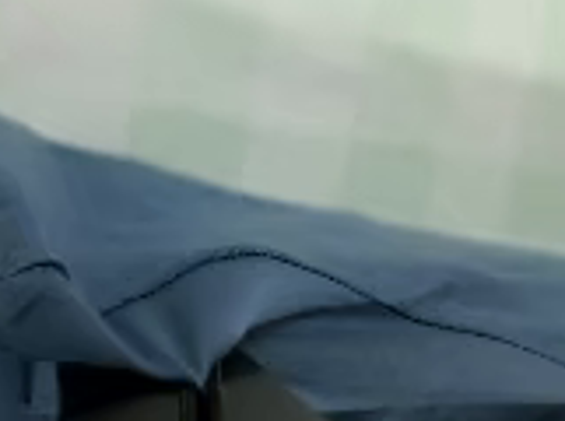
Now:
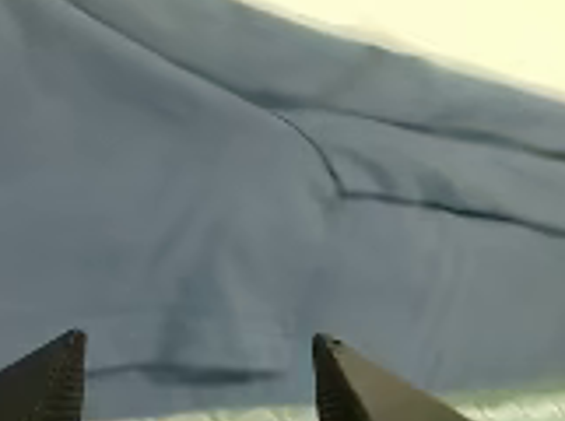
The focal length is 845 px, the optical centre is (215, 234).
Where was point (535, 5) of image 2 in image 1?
out of view
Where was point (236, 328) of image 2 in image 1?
out of view
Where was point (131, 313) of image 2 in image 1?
out of view
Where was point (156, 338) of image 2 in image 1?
out of view
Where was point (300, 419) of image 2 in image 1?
out of view
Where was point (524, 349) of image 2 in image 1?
out of view
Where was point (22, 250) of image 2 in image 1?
out of view
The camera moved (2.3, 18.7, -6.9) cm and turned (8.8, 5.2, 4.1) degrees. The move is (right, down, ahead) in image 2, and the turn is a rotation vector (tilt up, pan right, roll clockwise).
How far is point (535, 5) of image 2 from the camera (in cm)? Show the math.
Match in image 1: out of view, so can't triangulate
Depth by eye ≈ 48.9 cm
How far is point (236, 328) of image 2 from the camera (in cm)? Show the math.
Match in image 1: out of view, so can't triangulate
Depth by eye ≈ 36.7 cm
